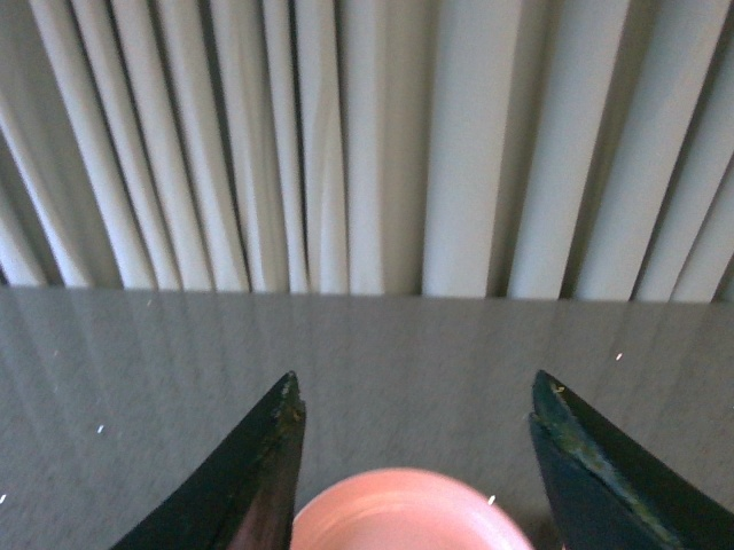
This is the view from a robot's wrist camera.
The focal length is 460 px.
> Let me know the depth of the point at (450, 422). Give it in inches.
18.7 inches
> Let me know the depth of the point at (219, 182). Give it in inches.
23.5 inches
> Let me know the depth of the point at (702, 336). Give it in inches.
24.1 inches
> Let me know the depth of the point at (338, 159). Give it in inches.
22.8 inches
> Let me know the depth of the point at (711, 368). Give it in inches.
22.0 inches
> Let me know the depth of the point at (108, 335). Give it in inches.
23.3 inches
> What's the distance between the point at (338, 159) and the point at (108, 335) in inches?
14.8 inches
> Range to the point at (286, 507) in inches?
3.4 inches
